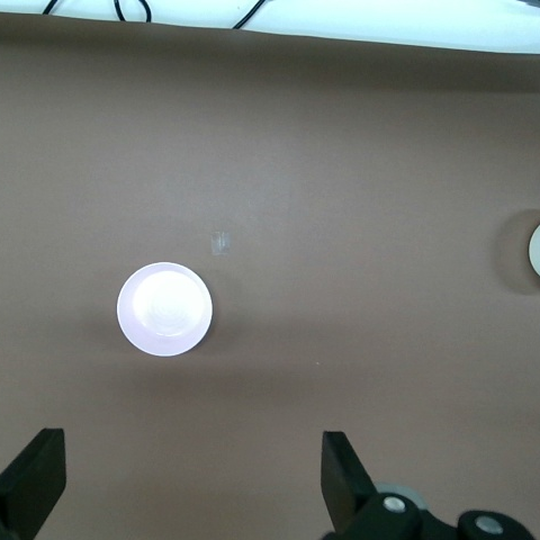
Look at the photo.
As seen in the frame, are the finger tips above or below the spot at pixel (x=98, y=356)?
The finger tips appear below the spot at pixel (x=98, y=356) in the frame.
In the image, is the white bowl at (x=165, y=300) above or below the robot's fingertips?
The white bowl at (x=165, y=300) appears above the robot's fingertips in the image.
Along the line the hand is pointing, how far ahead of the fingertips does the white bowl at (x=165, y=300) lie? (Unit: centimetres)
42.1 centimetres more.
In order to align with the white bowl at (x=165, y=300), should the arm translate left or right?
Left, I think.
